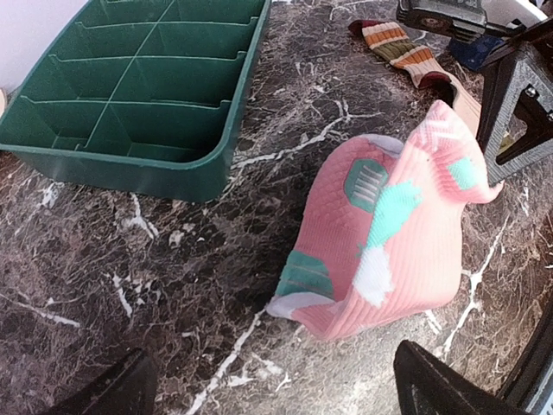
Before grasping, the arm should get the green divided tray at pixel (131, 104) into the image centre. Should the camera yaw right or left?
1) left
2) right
1) left
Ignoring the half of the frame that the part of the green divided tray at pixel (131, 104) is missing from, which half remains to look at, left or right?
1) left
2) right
1) left
